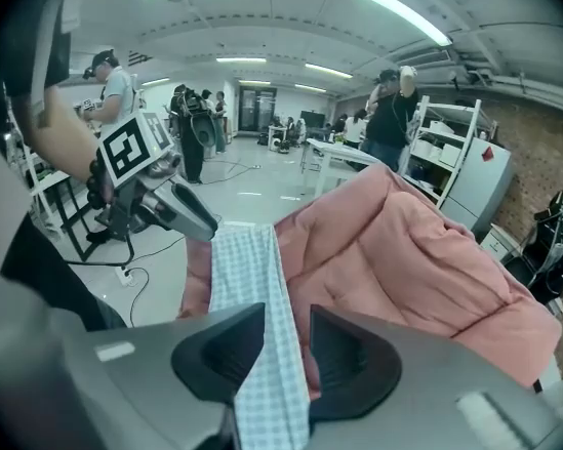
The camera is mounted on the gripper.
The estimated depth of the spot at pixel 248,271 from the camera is 40.6 centimetres.
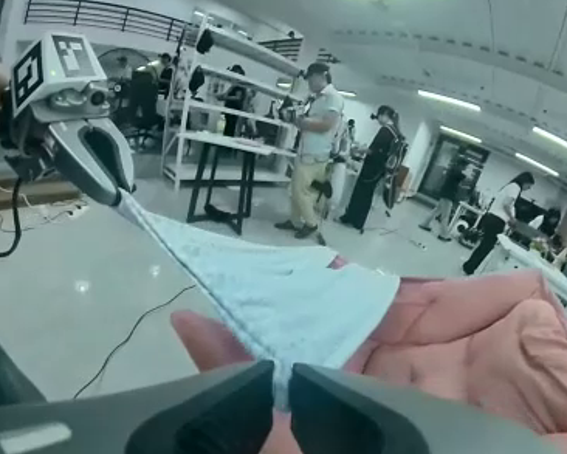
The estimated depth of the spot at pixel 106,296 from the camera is 105.1 centimetres.
